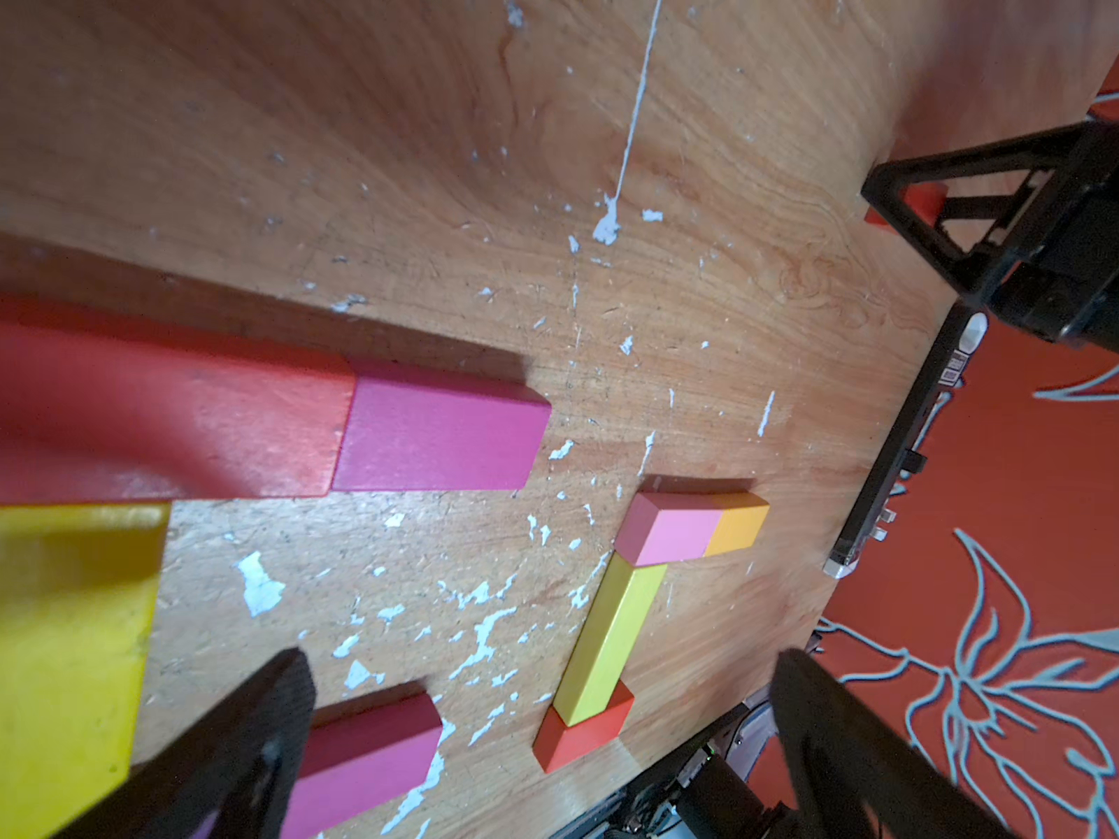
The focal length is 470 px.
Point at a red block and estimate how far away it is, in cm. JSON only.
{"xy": [81, 406], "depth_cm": 7.8}
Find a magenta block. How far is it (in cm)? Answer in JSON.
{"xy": [436, 429], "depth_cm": 12.1}
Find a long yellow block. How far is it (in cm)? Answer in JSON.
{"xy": [626, 592], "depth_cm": 22.1}
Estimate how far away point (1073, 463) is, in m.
0.486
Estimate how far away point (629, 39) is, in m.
0.129
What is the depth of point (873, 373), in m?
0.352
